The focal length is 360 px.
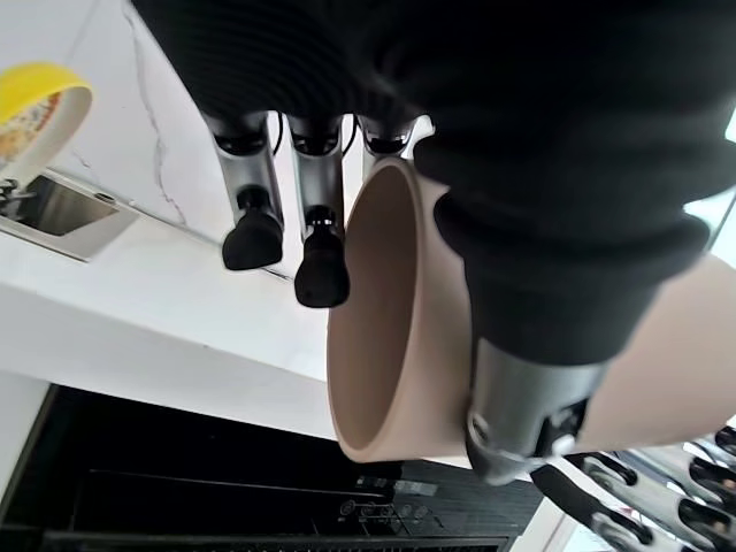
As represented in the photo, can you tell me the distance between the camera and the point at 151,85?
1.970 feet

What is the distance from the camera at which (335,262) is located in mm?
119

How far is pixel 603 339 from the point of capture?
0.208 ft

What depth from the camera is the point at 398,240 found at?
0.146 metres

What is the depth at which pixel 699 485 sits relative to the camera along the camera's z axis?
0.502ft

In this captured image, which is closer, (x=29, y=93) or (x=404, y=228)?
(x=404, y=228)

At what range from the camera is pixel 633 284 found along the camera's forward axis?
2.18 inches

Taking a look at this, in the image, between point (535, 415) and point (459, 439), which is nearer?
point (535, 415)

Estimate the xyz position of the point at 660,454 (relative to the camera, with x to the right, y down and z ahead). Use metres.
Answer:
(0.126, 0.068, 0.156)

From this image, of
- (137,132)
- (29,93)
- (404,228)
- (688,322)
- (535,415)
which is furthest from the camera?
(137,132)

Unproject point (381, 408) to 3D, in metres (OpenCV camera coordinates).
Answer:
(0.004, 0.047, 0.153)

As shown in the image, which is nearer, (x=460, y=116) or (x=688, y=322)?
(x=460, y=116)

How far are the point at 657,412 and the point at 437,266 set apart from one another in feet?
0.287

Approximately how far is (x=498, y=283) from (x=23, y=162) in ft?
1.402

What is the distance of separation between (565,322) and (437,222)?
0.029 metres

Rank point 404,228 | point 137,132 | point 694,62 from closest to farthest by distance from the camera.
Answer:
1. point 694,62
2. point 404,228
3. point 137,132

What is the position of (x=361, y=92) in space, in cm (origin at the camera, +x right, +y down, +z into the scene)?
(-0.2, -4.4, 7.8)

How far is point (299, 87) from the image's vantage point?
0.078m

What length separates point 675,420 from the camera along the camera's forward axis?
115mm

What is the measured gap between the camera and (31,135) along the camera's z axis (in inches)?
11.65

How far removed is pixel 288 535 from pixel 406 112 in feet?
1.132

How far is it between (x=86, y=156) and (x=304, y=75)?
2.329 feet

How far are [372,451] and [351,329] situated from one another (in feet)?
0.218
